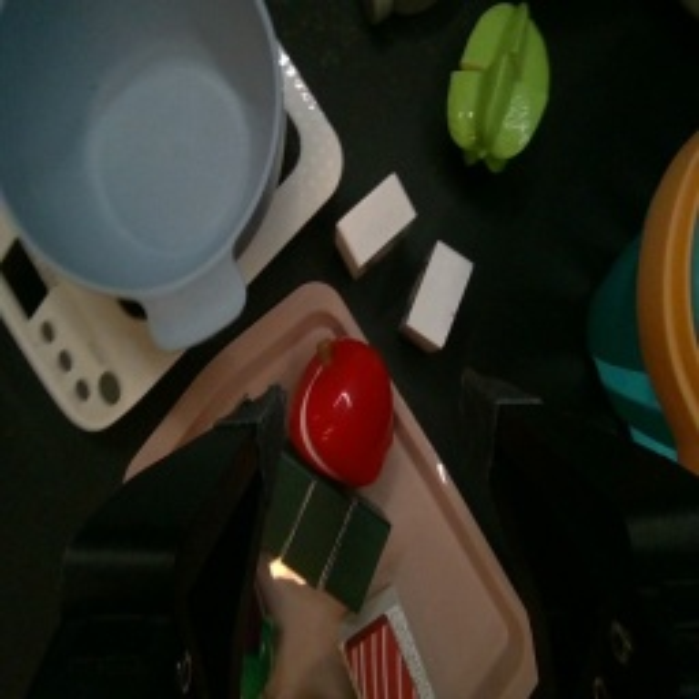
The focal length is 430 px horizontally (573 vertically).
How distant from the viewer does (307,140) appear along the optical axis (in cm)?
21.9

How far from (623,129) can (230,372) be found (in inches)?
9.94

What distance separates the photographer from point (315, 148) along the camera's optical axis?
0.22 m

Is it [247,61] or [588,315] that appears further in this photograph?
[588,315]

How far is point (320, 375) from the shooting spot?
0.674 feet

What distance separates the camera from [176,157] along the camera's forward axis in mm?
212

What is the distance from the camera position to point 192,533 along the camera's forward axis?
0.08 meters

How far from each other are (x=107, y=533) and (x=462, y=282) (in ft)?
0.58

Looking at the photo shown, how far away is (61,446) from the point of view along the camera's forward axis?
0.808ft

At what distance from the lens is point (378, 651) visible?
0.21 metres

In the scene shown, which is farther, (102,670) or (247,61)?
(247,61)

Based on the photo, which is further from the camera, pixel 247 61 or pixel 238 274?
pixel 247 61

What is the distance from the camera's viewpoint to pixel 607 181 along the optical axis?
249 mm

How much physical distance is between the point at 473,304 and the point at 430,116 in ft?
0.28

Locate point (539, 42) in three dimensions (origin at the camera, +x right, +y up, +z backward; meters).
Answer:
(0.097, 0.118, -0.219)

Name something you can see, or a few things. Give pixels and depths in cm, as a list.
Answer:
- desk (561, 233): 24.7 cm
- red-and-white card (397, 667): 20.7 cm
- pale blue bowl (137, 151): 21.2 cm
- small dark green block (326, 536): 20.6 cm
- pink tray (479, 645): 23.9 cm
- white scale (69, 301): 22.9 cm

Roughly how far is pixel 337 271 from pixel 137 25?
0.439 feet

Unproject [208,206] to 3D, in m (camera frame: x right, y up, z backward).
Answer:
(-0.070, 0.052, -0.209)
